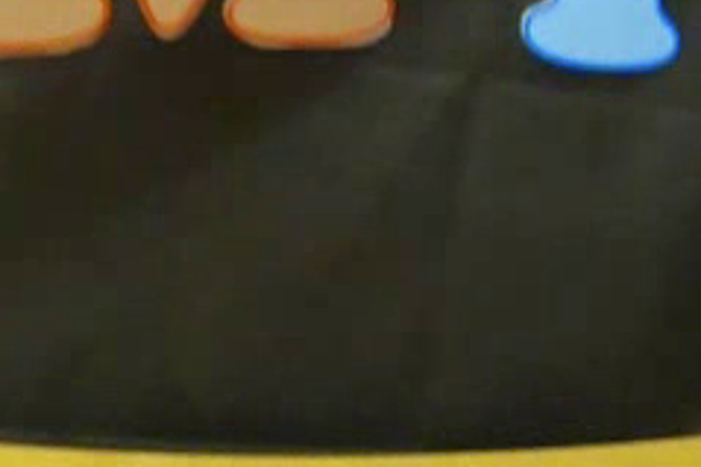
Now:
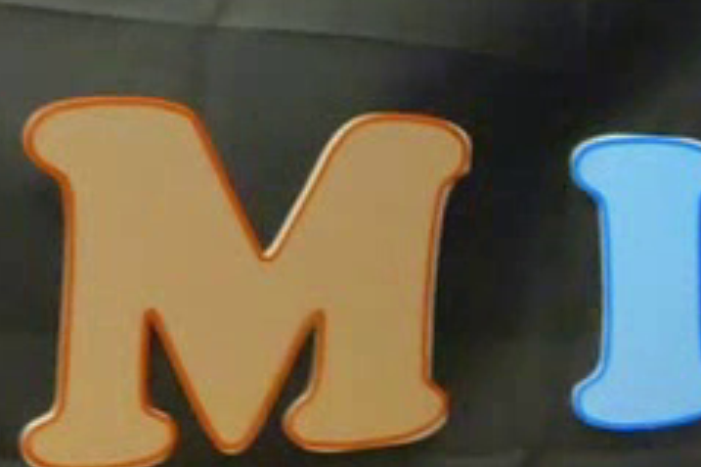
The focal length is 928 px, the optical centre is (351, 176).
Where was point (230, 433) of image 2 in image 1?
[166, 13]
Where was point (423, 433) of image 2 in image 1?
[367, 37]
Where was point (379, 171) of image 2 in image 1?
out of view
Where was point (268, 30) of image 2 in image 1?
out of view
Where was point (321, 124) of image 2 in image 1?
out of view
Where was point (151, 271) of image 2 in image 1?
out of view
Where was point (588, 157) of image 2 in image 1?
out of view
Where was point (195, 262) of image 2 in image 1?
out of view
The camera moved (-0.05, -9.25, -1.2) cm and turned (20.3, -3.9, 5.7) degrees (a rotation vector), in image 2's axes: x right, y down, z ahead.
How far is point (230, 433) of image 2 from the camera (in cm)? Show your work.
Same point in image 1: (166, 13)
Lens distortion: too large to triangulate
Depth by eye ≈ 62.6 cm
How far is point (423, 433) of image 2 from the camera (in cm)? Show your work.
Same point in image 1: (367, 37)
Lens distortion: too large to triangulate
Depth by eye ≈ 66.5 cm
